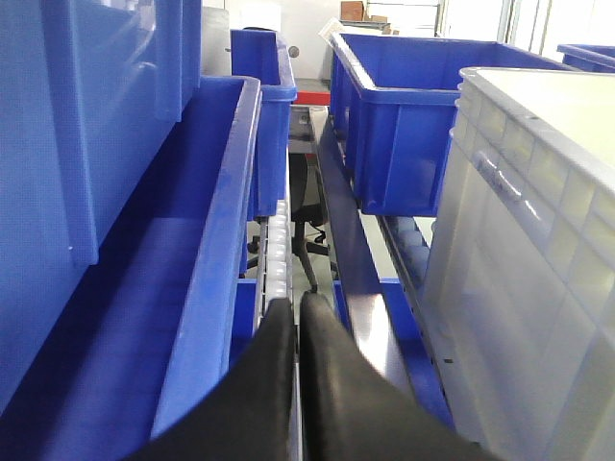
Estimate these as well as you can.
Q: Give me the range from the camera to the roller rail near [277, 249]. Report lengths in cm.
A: 53.1 cm
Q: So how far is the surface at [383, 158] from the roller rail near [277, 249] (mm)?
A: 169 mm
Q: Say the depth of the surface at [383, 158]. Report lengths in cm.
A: 57.1 cm
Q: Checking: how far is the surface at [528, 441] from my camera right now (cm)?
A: 25.5 cm
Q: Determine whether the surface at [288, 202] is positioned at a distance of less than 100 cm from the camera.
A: Yep
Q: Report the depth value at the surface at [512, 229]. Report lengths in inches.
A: 11.0 in
